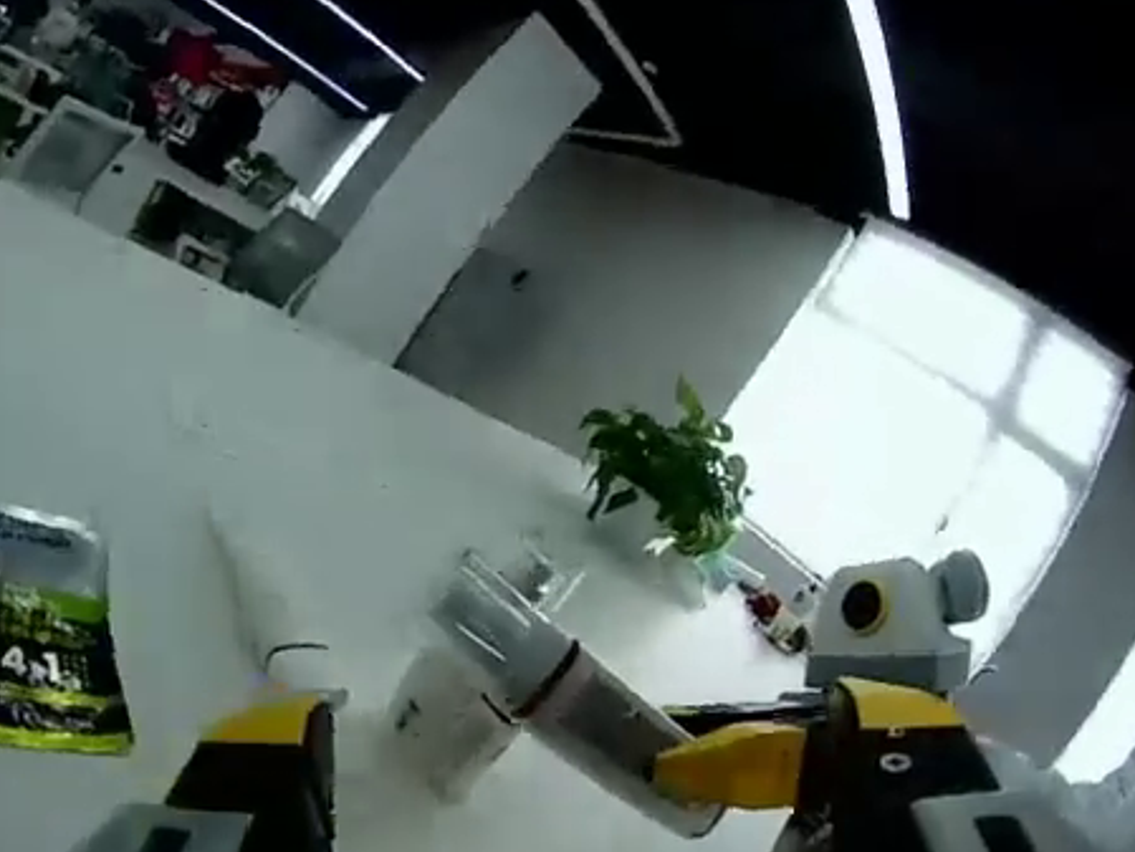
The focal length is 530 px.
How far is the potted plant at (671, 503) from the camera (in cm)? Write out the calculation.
Real size ≈ 33.0 cm
Opposite edges: (637, 410), (692, 557)
Size in pixels = sqrt((692 - 637)^2 + (557 - 410)^2) = 157 px
Depth = focal length * real size / size in pixels = 530 * 33.0 / 157 = 111.4 cm
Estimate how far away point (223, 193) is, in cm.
198.3
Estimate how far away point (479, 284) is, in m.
3.665
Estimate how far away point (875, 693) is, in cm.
9.2
